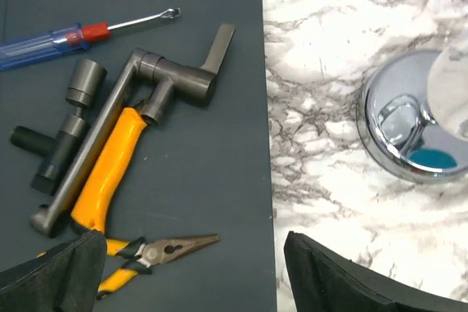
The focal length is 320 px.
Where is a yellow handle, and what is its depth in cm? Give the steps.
Position in the image: (90, 210)
Edge pixels: (85, 227), (133, 109)
Size in the image = √((133 − 85)² + (227 − 109)²) = 127 px
Real size ≈ 11.6 cm
Depth = focal length × real size / size in the image = 320 × 11.6 / 127 = 29.2 cm
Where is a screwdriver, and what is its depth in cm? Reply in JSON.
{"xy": [47, 46], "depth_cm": 31.1}
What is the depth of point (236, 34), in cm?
32.4
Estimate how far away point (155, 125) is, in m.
0.31
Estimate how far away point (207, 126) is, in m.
0.31
